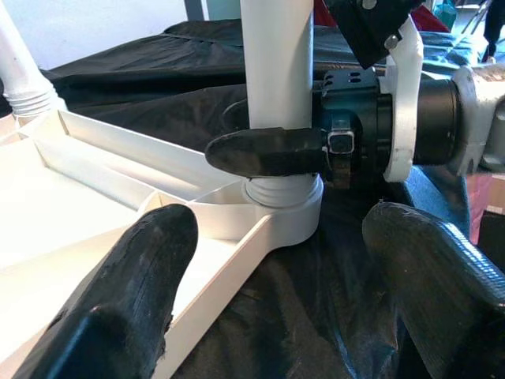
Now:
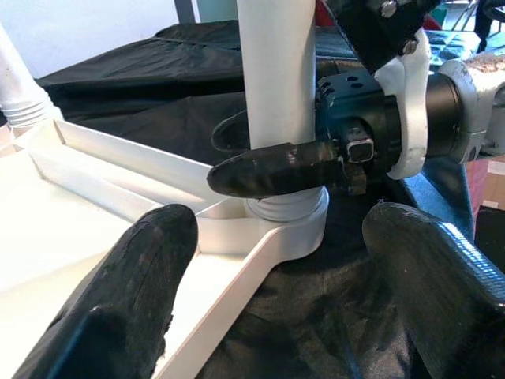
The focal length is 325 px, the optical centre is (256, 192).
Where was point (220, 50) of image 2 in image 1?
[228, 48]
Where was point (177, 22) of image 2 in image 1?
[185, 19]
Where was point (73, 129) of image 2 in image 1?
[77, 120]
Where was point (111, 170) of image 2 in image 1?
[114, 159]
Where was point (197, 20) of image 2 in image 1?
[206, 18]
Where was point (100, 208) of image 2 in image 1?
[102, 194]
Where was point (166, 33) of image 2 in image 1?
[175, 30]
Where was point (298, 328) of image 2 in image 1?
[289, 312]
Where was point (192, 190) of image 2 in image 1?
[191, 179]
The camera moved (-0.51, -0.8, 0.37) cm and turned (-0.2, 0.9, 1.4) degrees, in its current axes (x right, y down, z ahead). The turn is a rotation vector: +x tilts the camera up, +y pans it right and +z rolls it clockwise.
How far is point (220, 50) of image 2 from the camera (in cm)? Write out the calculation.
In image 1: (228, 48)
Lens distortion: small
Corrected for the turn = (228, 48) rotated by (0.2, -0.9, -1.4) degrees = (219, 47)
Parallax in y = 47 - 50 = -3 px, too small to triangulate
Estimated depth ~ 51.4 cm
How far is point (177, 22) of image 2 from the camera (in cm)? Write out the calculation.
In image 1: (185, 19)
Lens distortion: small
Corrected for the turn = (185, 19) rotated by (0.2, -0.9, -1.4) degrees = (175, 19)
Parallax in y = 19 - 22 = -3 px, too small to triangulate
Estimated depth ~ 77.9 cm
